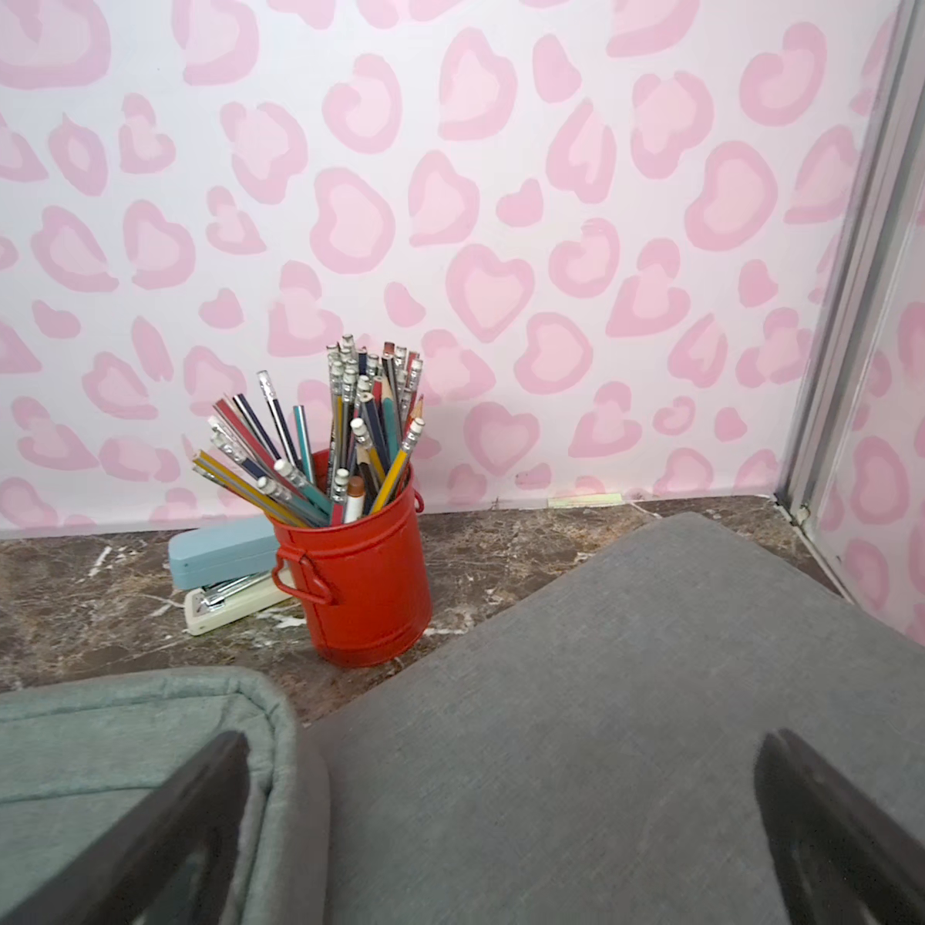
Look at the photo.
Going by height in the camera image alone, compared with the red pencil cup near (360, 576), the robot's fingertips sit lower.
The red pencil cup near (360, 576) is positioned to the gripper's left.
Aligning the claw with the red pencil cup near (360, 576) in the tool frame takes 9.2 cm left and 11.9 cm down.
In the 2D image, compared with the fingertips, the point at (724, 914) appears lower.
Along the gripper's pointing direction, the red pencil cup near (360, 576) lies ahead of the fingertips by 20.3 cm.
